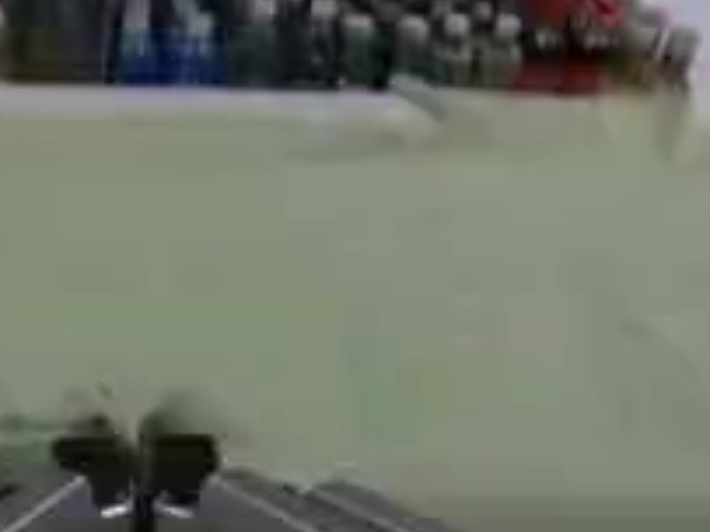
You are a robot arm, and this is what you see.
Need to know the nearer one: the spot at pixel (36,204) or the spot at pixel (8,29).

The spot at pixel (36,204)

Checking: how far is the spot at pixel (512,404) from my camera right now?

46.6 cm

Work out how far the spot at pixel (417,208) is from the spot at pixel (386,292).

9.0 cm

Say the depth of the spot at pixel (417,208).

59.5 cm

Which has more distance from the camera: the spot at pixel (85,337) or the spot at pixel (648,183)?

The spot at pixel (648,183)

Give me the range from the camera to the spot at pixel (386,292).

51.6 cm

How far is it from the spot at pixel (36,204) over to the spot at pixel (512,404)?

21.7 cm

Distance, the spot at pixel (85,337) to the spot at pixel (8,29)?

99.7 cm

